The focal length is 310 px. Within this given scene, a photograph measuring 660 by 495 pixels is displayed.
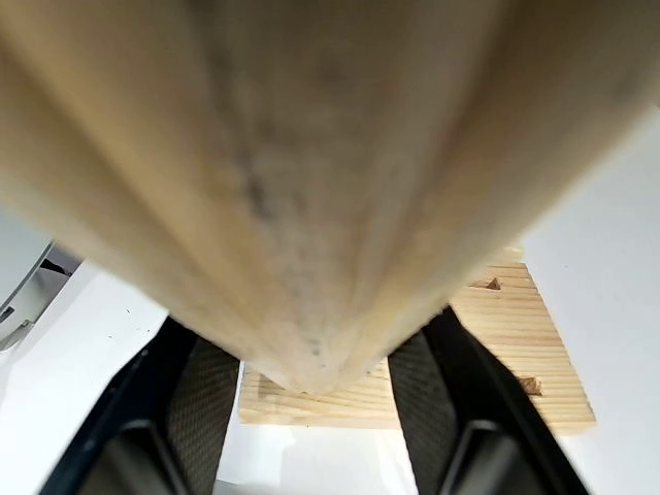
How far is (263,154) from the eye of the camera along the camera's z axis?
42mm

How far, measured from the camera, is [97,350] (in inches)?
8.91

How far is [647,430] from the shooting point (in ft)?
0.697

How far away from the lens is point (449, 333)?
0.067 m

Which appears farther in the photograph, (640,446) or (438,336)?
(640,446)

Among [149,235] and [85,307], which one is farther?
[85,307]

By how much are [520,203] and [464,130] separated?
1.7cm

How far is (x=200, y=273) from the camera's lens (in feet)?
0.183

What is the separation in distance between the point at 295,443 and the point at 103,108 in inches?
8.11

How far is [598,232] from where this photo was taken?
1.073 feet

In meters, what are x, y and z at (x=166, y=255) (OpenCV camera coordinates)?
(-0.026, -0.002, 0.053)

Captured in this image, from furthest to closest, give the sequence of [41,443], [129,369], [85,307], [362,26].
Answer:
1. [85,307]
2. [41,443]
3. [129,369]
4. [362,26]

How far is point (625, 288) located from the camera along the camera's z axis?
28.5 centimetres

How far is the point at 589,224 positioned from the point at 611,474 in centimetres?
24.7

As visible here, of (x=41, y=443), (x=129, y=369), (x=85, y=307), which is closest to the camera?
(x=129, y=369)

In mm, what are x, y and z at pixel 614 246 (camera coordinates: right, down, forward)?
(297, -20, 316)

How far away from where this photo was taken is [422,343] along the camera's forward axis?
0.067m

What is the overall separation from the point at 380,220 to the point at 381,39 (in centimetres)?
2.2

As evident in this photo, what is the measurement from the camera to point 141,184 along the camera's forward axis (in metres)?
0.045

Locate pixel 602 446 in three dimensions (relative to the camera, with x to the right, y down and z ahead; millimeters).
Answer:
(188, 120, 206)

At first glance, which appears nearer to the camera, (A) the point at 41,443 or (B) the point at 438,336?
(B) the point at 438,336

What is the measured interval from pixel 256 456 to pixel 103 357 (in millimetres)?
130

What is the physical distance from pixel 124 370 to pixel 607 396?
30.6 centimetres
